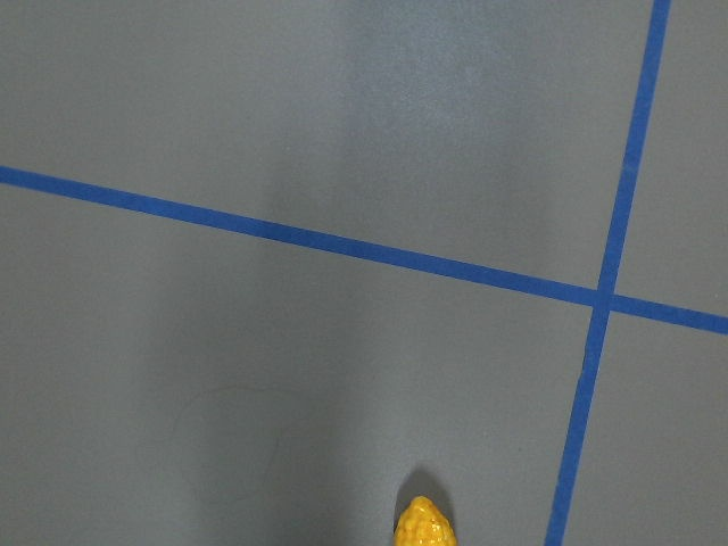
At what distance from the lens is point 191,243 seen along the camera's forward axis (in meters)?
0.311

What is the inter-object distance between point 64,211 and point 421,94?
8.84 inches

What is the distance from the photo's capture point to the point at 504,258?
1.009ft

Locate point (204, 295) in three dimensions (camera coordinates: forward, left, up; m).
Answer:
(0.310, 0.095, -0.014)

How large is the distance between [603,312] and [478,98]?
14.5 centimetres

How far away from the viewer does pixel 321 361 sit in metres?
0.307

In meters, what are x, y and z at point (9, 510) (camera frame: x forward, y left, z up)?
(0.306, 0.208, -0.140)

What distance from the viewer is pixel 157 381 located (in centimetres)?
30.8

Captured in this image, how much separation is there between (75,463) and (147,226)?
0.145m

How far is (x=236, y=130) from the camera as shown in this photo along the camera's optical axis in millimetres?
314

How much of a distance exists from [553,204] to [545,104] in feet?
0.196

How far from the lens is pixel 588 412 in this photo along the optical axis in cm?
30.2

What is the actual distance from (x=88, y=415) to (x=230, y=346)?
93 millimetres

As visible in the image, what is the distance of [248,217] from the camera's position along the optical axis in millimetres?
311

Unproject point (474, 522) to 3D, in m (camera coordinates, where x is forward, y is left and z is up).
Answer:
(0.301, -0.063, -0.145)

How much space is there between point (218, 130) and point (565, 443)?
0.274 metres

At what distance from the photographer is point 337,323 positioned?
308mm

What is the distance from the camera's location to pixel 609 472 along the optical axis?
30.0 centimetres
